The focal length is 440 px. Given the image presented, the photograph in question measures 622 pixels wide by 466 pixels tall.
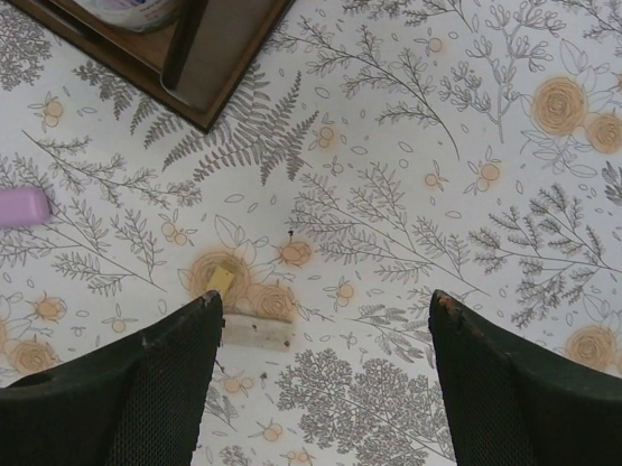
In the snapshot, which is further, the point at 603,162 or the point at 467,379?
the point at 603,162

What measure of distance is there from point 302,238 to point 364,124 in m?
0.088

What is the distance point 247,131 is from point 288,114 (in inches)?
1.17

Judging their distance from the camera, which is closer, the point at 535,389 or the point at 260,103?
the point at 535,389

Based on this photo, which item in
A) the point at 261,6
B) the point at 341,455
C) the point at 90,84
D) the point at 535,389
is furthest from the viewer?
the point at 341,455

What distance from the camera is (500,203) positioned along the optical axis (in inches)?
12.02

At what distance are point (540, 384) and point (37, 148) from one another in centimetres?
32.2

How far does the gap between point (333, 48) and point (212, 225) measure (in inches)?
5.63

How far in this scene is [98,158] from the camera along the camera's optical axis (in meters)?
0.296

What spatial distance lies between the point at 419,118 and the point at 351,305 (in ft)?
0.452

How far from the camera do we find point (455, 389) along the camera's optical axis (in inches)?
4.56

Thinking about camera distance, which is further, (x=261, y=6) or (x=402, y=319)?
(x=402, y=319)

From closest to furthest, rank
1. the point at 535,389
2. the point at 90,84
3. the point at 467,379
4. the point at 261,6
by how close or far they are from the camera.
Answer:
the point at 535,389
the point at 467,379
the point at 261,6
the point at 90,84

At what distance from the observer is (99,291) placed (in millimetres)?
306

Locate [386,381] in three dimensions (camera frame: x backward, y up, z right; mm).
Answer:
(-318, -109, 55)

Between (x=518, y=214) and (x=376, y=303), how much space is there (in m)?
0.119

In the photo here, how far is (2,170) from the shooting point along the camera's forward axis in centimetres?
29.6

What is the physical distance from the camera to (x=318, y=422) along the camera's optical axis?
320 millimetres

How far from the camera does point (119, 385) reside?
0.079m

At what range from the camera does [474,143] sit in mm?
301

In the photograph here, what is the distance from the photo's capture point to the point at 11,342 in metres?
0.308

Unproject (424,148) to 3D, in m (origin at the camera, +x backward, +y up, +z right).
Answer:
(-0.300, 0.058, 0.078)

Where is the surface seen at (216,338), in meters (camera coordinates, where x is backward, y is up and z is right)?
(-0.143, -0.034, -0.030)
